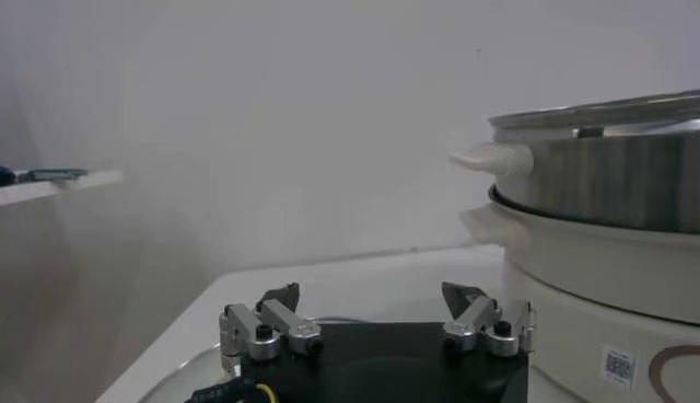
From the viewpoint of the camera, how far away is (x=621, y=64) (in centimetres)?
57.0

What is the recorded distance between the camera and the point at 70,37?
0.581m

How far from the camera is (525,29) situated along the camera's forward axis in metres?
0.563

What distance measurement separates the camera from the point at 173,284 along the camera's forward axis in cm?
67.7

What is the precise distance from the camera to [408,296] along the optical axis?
0.485 m

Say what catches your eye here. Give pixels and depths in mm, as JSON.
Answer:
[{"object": "steamer wall", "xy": [613, 186], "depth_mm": 219}]

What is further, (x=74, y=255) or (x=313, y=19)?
(x=74, y=255)

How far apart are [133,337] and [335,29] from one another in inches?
27.14

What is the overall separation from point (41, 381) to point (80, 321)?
0.170m

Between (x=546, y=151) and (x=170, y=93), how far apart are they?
582 millimetres

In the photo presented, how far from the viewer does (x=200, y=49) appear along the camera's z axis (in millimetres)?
583

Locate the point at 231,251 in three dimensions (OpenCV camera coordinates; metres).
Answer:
(-0.224, 0.085, 0.660)

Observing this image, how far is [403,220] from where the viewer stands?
63.8 cm

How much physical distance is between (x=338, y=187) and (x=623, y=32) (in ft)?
1.696

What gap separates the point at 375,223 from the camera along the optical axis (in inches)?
25.21

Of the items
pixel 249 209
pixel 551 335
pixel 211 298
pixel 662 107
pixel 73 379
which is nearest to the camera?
pixel 662 107

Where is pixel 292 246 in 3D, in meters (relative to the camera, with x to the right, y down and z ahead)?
(-0.111, 0.076, 0.654)

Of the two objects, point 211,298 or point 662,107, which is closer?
point 662,107
